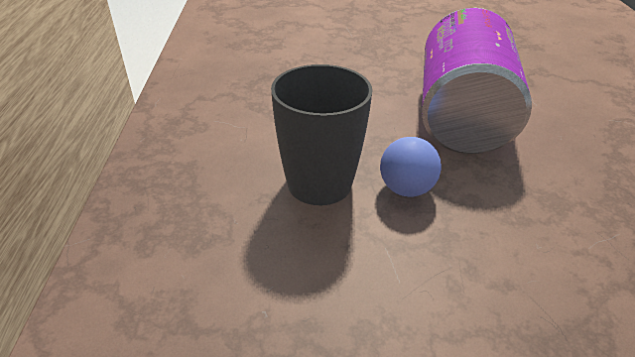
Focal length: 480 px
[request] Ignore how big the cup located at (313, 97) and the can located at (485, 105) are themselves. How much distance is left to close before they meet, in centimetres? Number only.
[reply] 5.7
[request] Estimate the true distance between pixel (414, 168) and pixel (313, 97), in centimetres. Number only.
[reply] 8.2
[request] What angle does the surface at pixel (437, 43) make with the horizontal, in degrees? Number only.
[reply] 56
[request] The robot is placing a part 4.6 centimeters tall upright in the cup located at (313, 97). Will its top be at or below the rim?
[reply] Yes.
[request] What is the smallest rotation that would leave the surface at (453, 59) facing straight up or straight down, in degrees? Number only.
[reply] 34
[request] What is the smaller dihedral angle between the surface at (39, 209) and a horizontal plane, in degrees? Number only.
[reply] 90
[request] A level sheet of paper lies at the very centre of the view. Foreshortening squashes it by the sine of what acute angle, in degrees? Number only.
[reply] 40
